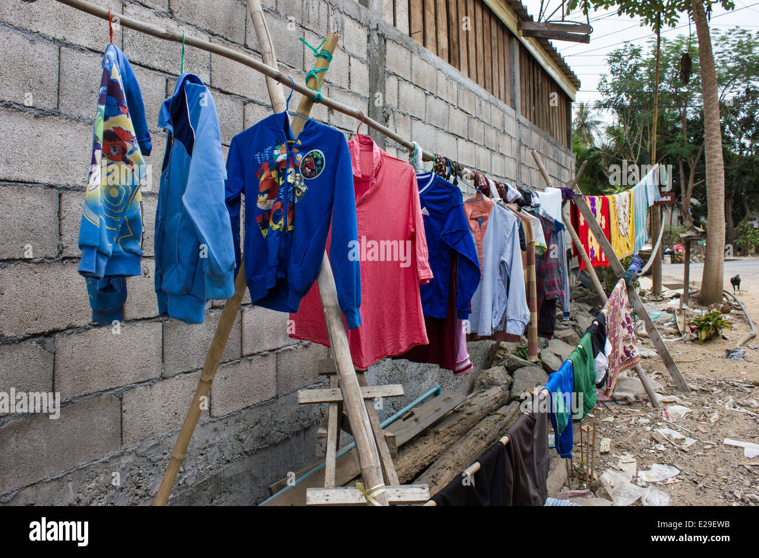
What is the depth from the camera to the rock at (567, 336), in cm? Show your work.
Edges: (555, 331), (578, 343)
Real span parallel to the image plane ≈ 38.9 cm
Span in the image = sqrt((578 - 555)^2 + (343 - 331)^2) = 26 px
Focal length ≈ 460 px
Distance = focal length * real span / span in the image = 460 * 38.9 / 26 = 688.2 cm
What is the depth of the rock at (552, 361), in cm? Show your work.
Edges: (540, 354), (560, 367)
Real span parallel to the image plane ≈ 30.4 cm
Span in the image = sqrt((560 - 540)^2 + (367 - 354)^2) = 24 px
Distance = focal length * real span / span in the image = 460 * 30.4 / 24 = 582.7 cm
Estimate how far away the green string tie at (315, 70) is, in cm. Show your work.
Edges: (305, 40), (314, 102)
Real span parallel to the image plane ≈ 29.0 cm
Span in the image = sqrt((314 - 305)^2 + (102 - 40)^2) = 63 px
Distance = focal length * real span / span in the image = 460 * 29.0 / 63 = 211.7 cm
